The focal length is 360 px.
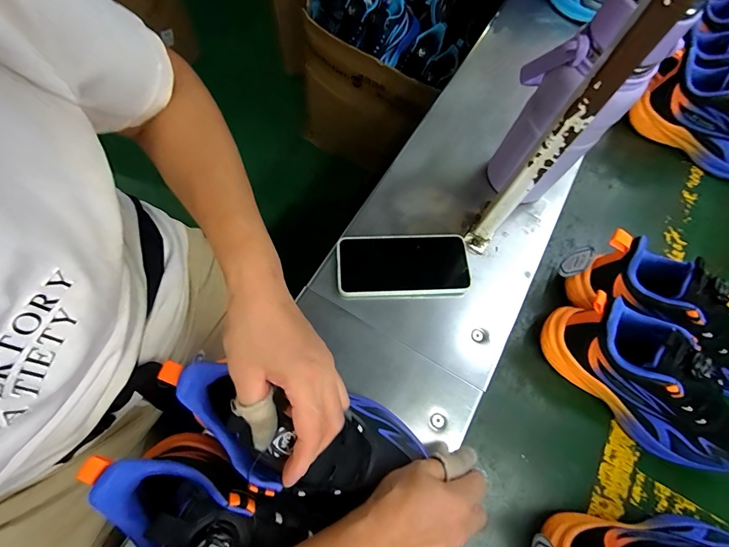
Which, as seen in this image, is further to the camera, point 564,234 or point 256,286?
point 564,234

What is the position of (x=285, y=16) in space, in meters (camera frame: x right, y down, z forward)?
(-0.276, -0.894, 1.257)

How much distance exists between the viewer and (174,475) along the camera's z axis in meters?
0.279

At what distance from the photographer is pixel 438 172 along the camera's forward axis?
1.708ft

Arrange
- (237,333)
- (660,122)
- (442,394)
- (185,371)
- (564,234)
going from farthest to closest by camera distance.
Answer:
(660,122) → (564,234) → (442,394) → (185,371) → (237,333)

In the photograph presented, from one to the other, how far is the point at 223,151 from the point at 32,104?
11.7cm

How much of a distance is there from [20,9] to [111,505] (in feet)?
0.952

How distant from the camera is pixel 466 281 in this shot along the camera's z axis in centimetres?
44.0

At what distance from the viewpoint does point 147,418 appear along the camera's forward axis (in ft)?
1.347

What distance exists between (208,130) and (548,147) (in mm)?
284

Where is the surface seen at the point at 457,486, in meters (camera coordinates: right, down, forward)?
(0.077, 0.178, 0.302)

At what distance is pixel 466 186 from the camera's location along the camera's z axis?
511 mm

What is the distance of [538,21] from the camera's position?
670 millimetres

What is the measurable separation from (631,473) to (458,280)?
283mm

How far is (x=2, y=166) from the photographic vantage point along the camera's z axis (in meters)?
0.165

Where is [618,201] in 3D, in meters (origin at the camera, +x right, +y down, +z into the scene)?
(0.385, -0.109, 0.549)

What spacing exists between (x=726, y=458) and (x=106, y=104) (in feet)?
2.056

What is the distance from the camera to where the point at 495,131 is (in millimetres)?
556

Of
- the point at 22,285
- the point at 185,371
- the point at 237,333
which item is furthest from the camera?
the point at 185,371

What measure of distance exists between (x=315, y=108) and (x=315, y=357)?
108.4cm

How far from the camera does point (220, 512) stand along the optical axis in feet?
0.831

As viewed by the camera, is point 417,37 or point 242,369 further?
point 417,37

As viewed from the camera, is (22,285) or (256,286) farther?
(256,286)
